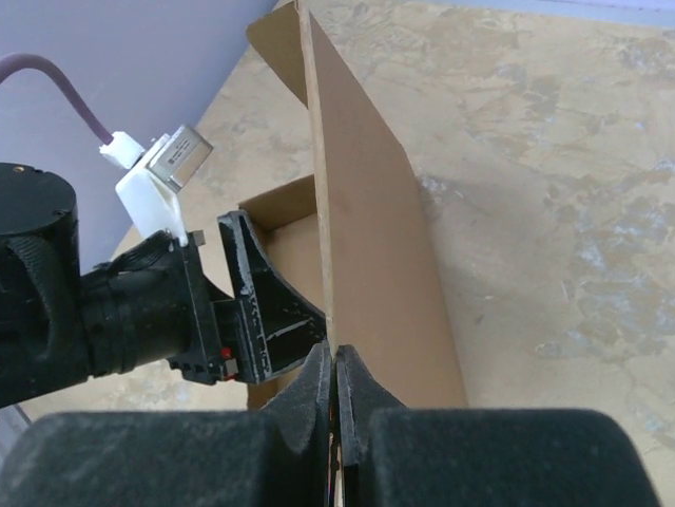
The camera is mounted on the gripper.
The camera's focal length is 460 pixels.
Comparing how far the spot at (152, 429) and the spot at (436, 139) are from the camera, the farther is the spot at (436, 139).
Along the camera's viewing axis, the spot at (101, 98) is 57 cm out.
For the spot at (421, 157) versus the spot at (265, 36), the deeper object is the spot at (421, 157).
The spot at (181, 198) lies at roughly 62 cm from the camera.
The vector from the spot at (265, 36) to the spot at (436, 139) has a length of 24 cm.
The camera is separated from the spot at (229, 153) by 61 cm.
